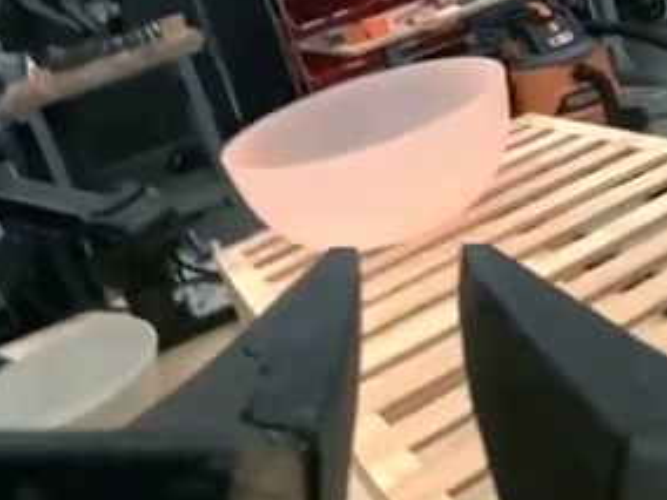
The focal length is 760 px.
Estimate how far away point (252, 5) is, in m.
4.13
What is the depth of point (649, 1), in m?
4.21
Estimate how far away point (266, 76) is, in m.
4.21
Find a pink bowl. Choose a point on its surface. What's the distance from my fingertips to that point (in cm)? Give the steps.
Where the fingertips would meet: at (406, 274), depth ~ 10.9 cm
Pink bowl: at (362, 165), depth ~ 36.5 cm
Ahead = object depth - fingertip depth = 36.5 - 10.9 = 25.6 cm
Right of the fingertips ~ 0.4 cm
Down from the fingertips ~ -0.9 cm
Straight-line distance = sqrt(ahead**2 + right**2 + down**2) = sqrt(25.6**2 + 0.4**2 + (-0.9)**2) = 25.6 cm
